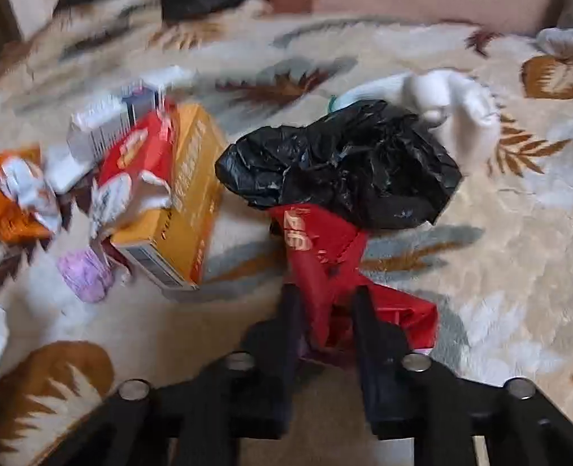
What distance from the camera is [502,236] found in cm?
17.1

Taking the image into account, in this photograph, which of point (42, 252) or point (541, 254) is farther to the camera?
point (42, 252)

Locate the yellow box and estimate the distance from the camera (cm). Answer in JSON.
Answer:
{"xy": [185, 205], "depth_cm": 16.6}

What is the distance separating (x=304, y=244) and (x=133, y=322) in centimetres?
10.8

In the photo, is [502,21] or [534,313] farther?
[502,21]

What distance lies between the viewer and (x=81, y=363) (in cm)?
15.0

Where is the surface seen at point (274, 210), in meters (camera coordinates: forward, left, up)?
(0.130, 0.005, 0.008)

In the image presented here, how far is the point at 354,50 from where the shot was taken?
1.025 feet

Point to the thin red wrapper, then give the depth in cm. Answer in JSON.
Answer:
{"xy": [329, 262], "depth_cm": 12.0}

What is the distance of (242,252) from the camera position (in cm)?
18.4

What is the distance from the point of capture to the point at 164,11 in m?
0.412

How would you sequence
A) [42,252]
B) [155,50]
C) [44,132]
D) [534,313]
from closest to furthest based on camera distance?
[534,313] < [42,252] < [44,132] < [155,50]

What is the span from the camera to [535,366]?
0.125m

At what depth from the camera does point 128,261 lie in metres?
0.161

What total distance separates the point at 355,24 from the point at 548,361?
0.407 m

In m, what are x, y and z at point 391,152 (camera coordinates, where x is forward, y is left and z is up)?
(0.143, -0.045, 0.034)

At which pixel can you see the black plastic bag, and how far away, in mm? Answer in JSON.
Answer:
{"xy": [346, 171], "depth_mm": 138}

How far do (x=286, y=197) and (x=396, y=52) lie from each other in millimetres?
262

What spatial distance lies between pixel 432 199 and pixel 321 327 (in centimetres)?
8.2

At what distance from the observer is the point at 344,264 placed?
122mm
